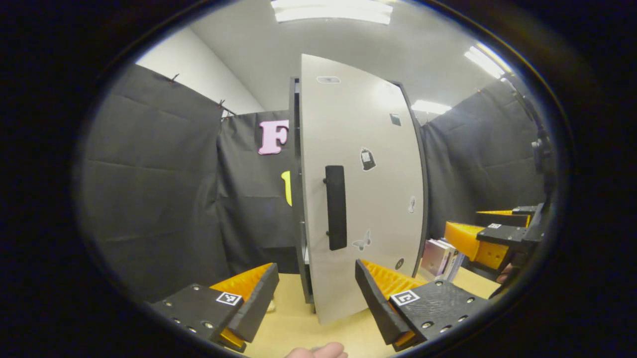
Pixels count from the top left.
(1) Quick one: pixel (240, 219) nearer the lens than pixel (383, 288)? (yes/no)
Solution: No.
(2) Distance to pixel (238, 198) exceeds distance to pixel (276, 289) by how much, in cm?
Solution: 46.5
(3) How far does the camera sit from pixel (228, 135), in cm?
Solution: 123.3
